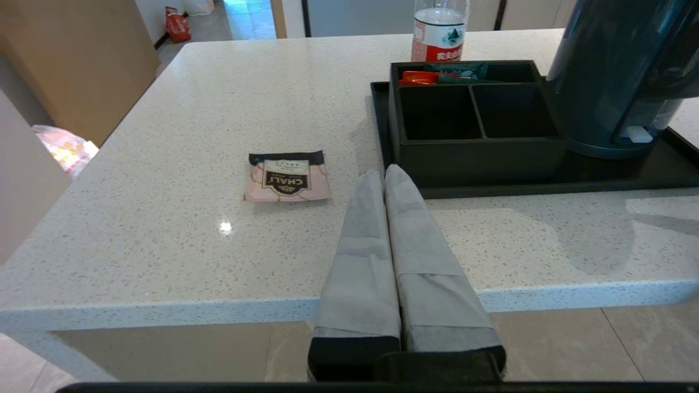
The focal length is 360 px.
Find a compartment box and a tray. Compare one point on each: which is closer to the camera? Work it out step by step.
Compartment box: pixel (479, 134), depth: about 34.9 cm
Tray: pixel (666, 170), depth: about 39.2 cm
Depths: 34.9 < 39.2
Closer to the camera: compartment box
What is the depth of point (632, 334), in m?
1.12
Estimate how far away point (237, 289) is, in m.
0.30
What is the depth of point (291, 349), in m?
1.11
